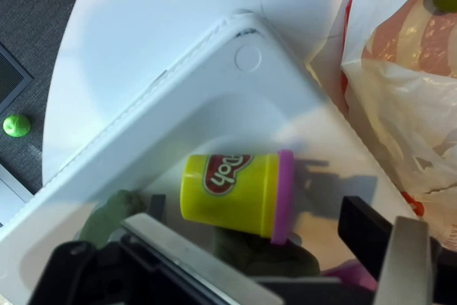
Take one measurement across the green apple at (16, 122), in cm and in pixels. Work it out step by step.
Physical span ≈ 8.3 cm
Opposite edges: (16, 114), (16, 137)
Span in pixels = 137 − 114 = 23 px
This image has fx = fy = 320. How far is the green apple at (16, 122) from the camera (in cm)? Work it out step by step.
Depth = focal length × physical span ÷ span in pixels = 320 × 8.3 ÷ 23 = 115.5 cm
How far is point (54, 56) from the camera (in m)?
1.159
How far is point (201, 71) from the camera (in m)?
0.173
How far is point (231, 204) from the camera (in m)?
0.163
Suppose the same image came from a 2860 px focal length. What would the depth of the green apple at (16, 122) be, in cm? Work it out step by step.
Depth = focal length × physical span ÷ span in pixels = 2860 × 8.3 ÷ 23 = 1032.1 cm
